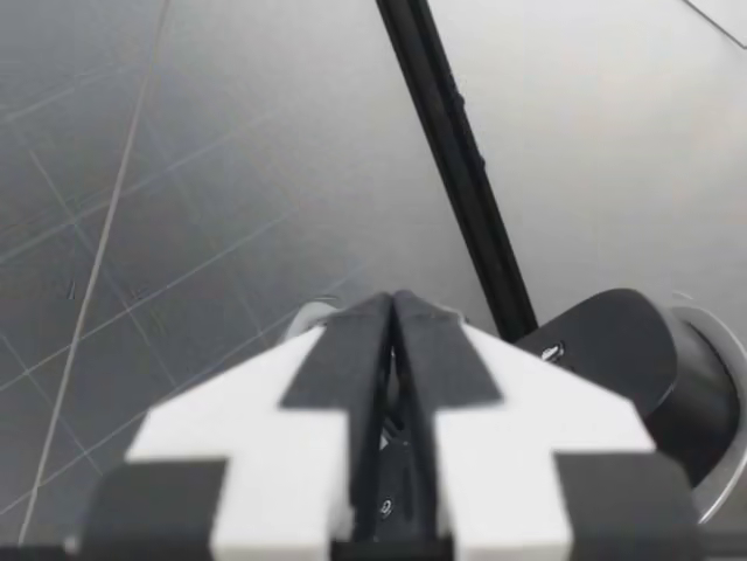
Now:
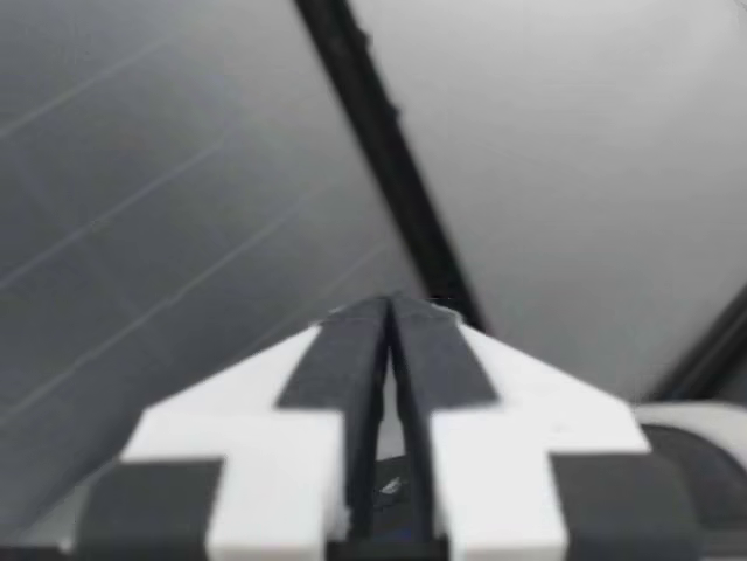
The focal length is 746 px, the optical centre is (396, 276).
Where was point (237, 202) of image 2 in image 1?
[349, 232]
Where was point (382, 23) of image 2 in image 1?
[472, 88]
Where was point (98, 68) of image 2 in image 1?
[251, 113]
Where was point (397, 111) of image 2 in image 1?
[482, 162]
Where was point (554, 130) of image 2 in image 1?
[614, 186]
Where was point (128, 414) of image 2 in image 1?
hidden
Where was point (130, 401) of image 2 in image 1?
hidden
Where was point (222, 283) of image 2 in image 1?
[333, 301]
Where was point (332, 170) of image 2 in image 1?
[426, 209]
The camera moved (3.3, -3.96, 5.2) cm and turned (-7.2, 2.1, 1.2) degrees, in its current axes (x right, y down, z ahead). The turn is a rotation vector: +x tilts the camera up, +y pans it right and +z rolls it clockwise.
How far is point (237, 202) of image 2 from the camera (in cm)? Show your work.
In image 1: (349, 232)
Lens distortion: small
Without the rotation = (349, 232) rotated by (7.2, -2.1, -1.2) degrees = (319, 138)
Shift in x = 319 − 237 = 82 px
Pixels from centre = 319 − 396 = -77 px
Depth = (focal length × move right − pixels from centre × move ahead) ÷ shift = (746 × 3.3 − (-77) × 5.2) ÷ 82 = (2461.8 − (-400.4)) ÷ 82 = 2862.2 ÷ 82 = 34.9 cm
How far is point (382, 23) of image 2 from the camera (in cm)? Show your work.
In image 1: (472, 88)
Lens distortion: small
Without the rotation = (472, 88) rotated by (7.2, -2.1, -1.2) degrees = (442, -16)
Shift in x = 442 − 382 = 60 px
Pixels from centre = 442 − 396 = 46 px
Depth = (focal length × move right − pixels from centre × move ahead) ÷ shift = (746 × 3.3 − 46 × 5.2) ÷ 60 = (2461.8 − 239.2) ÷ 60 = 2222.6 ÷ 60 = 37.0 cm
